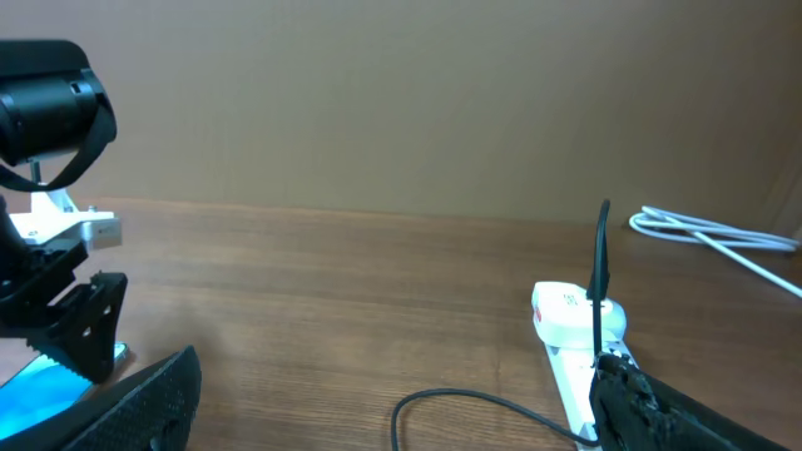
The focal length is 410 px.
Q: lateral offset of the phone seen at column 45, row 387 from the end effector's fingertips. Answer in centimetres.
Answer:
27.1 cm to the left
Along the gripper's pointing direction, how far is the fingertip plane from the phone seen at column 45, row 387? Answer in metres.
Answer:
0.156 m
